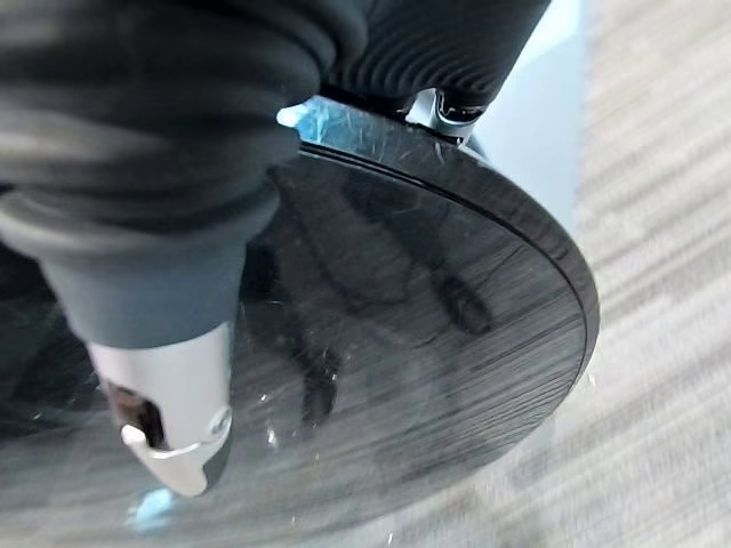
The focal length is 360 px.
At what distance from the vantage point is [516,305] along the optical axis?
5.39 inches

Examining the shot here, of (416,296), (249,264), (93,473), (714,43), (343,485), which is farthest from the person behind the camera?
(714,43)

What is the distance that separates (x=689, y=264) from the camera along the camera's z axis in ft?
1.750

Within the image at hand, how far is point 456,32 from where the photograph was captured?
0.228 ft

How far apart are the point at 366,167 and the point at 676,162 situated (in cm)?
82.2

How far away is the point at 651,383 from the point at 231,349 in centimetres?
59.0

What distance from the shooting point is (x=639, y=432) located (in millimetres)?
449

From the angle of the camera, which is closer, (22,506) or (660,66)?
(22,506)

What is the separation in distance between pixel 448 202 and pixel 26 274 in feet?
0.454

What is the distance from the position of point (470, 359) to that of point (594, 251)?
56.5cm

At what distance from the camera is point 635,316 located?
52.3cm

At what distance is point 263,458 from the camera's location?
22.4cm

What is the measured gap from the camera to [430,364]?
0.175 metres

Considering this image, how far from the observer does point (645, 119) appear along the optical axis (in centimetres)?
71.7

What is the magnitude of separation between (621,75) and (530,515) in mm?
932

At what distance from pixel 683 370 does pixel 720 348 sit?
54 mm

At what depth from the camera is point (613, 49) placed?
2.843 feet

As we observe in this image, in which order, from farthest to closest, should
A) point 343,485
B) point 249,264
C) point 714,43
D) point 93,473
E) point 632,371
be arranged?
1. point 714,43
2. point 632,371
3. point 343,485
4. point 93,473
5. point 249,264

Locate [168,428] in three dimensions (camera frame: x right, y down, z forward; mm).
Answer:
(-37, 28, 73)

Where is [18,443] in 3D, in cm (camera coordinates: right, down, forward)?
(-14.9, 6.9, 16.1)

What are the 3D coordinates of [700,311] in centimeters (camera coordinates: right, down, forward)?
(48.5, 2.7, 49.3)

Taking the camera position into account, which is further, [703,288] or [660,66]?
[660,66]

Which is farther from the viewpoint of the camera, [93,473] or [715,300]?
[715,300]
